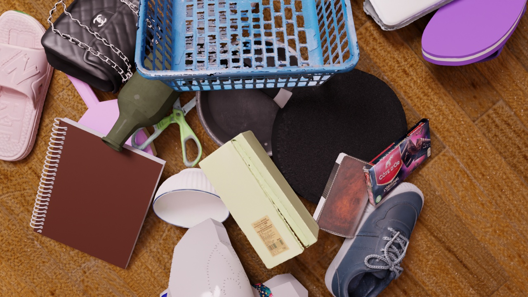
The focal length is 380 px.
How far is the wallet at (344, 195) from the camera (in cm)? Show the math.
Edge pixels: (360, 159), (330, 233)
Real size ≈ 12.4 cm
Apparent size = √((360 − 330)² + (233 − 159)²) = 80 px
Depth = focal length × real size / apparent size = 380 × 12.4 / 80 = 58.9 cm
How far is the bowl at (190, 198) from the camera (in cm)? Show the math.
Edge pixels: (152, 207), (227, 207)
Real size ≈ 11.8 cm
Apparent size = 227 − 152 = 75 px
Depth = focal length × real size / apparent size = 380 × 11.8 / 75 = 59.8 cm
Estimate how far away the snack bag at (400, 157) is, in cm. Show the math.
Edge pixels: (427, 119), (372, 205)
Real size ≈ 16.1 cm
Apparent size = √((427 − 372)² + (205 − 119)²) = 102 px
Depth = focal length × real size / apparent size = 380 × 16.1 / 102 = 60.0 cm
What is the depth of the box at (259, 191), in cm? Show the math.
Edge pixels: (223, 144), (298, 255)
Real size ≈ 19.7 cm
Apparent size = √((298 − 223)² + (255 − 144)²) = 134 px
Depth = focal length × real size / apparent size = 380 × 19.7 / 134 = 55.9 cm
